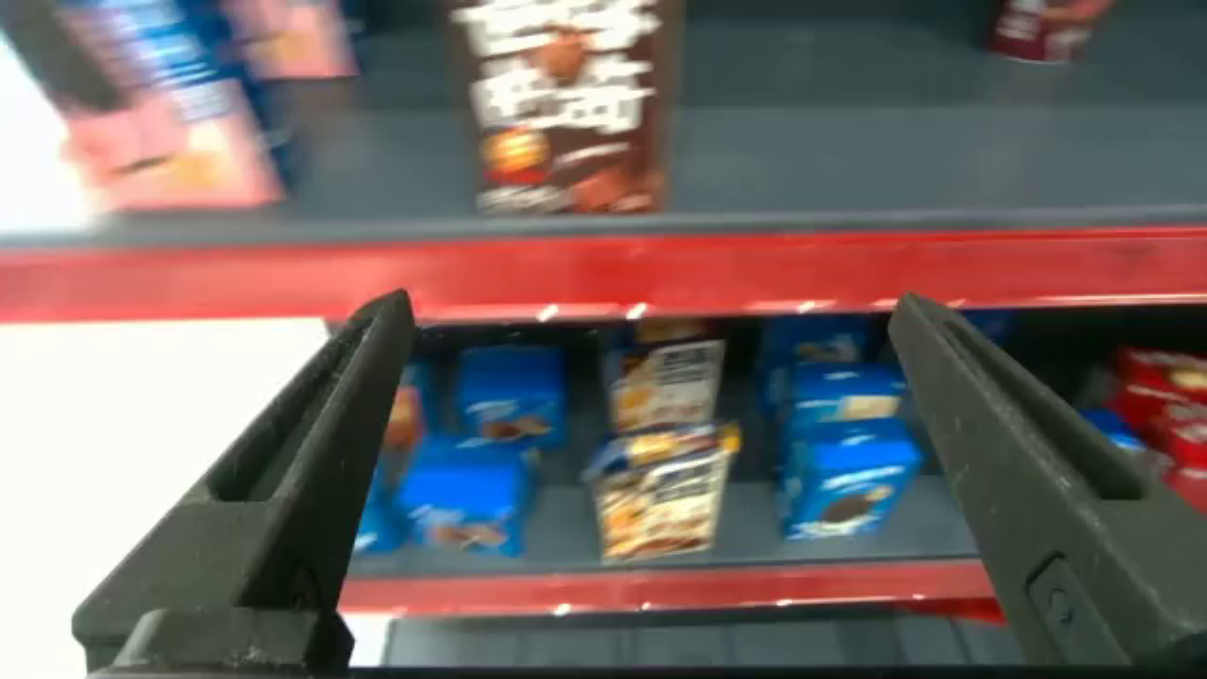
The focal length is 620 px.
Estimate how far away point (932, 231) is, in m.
0.311
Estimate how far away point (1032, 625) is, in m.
0.085
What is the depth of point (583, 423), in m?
0.741
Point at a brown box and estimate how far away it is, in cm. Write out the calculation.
Pixel: (564, 104)
Endpoints: (472, 107), (662, 107)
Size in the image = 662 − 472 = 190 px
True size ≈ 9.3 cm
Depth = focal length × true size / size in the image = 620 × 9.3 / 190 = 30.3 cm
